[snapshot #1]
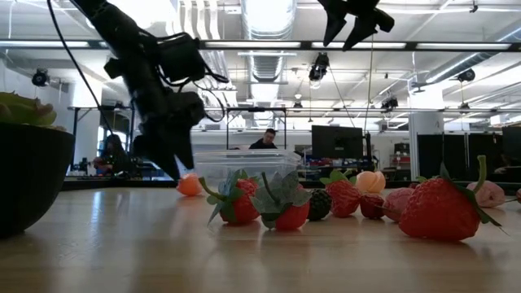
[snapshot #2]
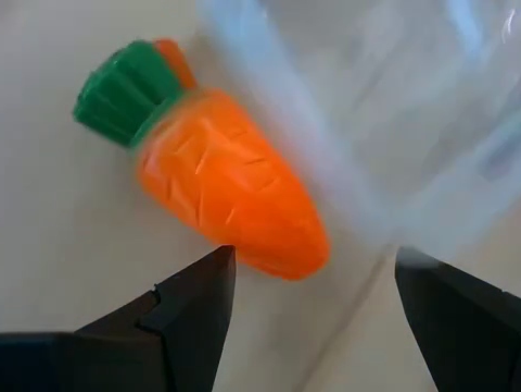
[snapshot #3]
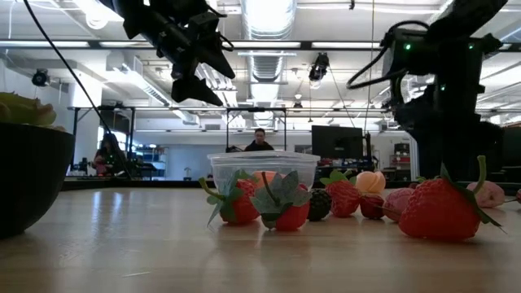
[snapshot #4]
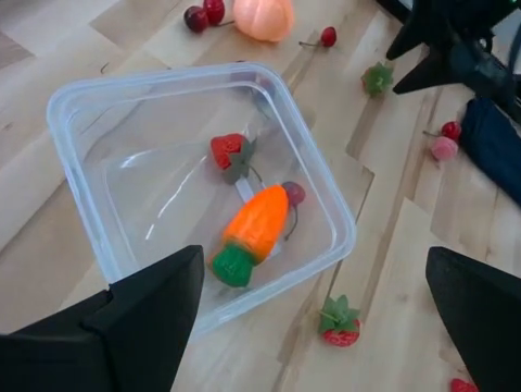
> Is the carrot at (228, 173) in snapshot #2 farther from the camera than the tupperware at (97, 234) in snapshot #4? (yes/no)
No.
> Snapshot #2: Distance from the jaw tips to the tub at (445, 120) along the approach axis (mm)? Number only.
121
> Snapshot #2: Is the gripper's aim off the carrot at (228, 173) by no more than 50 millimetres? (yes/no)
Yes.
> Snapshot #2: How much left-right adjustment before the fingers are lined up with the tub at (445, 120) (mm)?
right: 87
